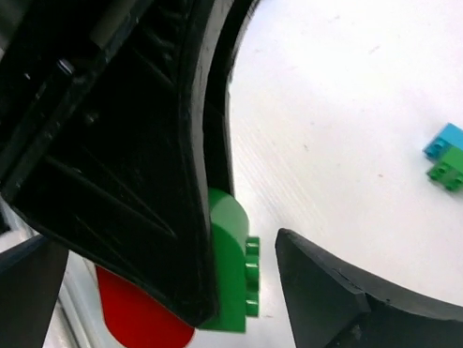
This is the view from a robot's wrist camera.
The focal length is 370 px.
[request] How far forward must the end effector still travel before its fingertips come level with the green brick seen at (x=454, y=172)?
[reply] 0.146 m
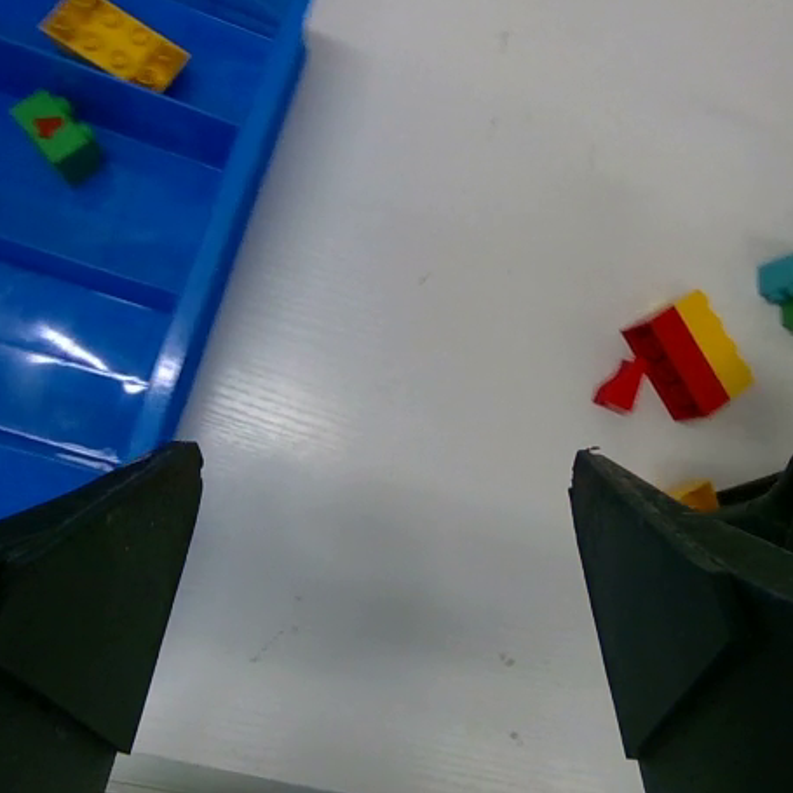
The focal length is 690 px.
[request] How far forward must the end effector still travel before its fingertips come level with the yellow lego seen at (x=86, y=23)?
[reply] 0.268 m
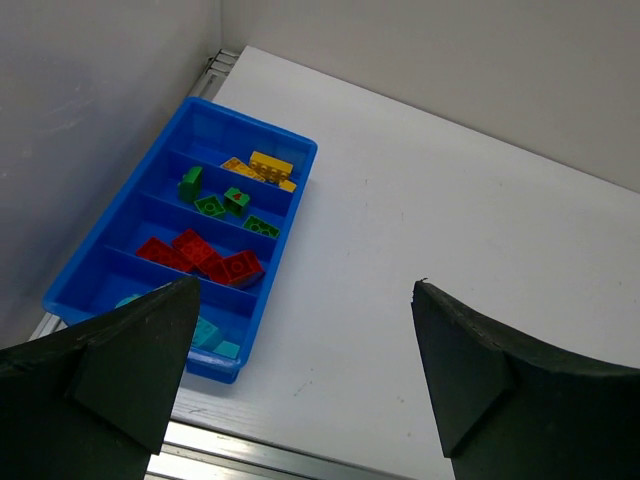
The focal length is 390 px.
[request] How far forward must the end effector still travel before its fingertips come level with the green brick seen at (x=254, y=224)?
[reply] 0.275 m
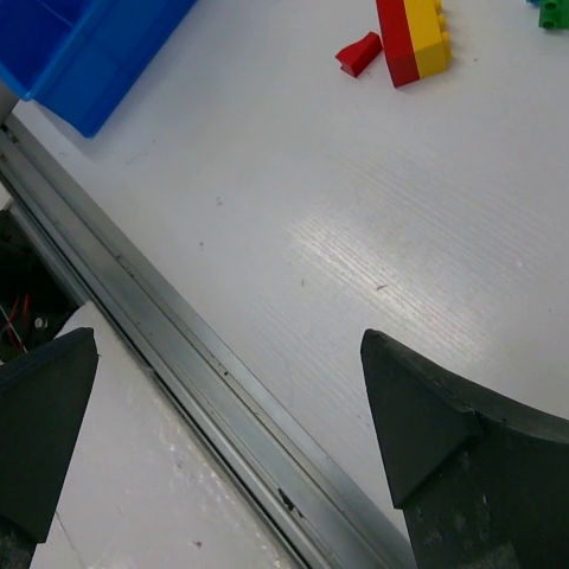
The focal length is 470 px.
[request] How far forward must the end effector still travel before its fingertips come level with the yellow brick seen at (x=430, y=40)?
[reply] 0.253 m
